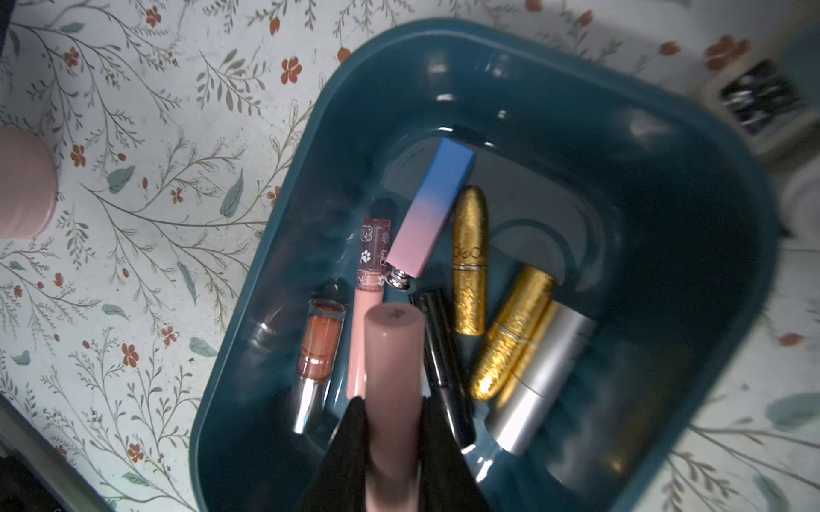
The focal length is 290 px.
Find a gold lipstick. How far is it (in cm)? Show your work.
Position in the image: (471, 248)
Edges: (452, 260), (487, 260)
Span in pixels = 487 - 452 = 35 px
Real span: about 1.8 cm
Distance from the camera = focal length * real span / span in pixels = 290 * 1.8 / 35 = 14.9 cm
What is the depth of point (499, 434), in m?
0.150
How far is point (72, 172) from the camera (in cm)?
24.5
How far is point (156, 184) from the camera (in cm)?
22.4
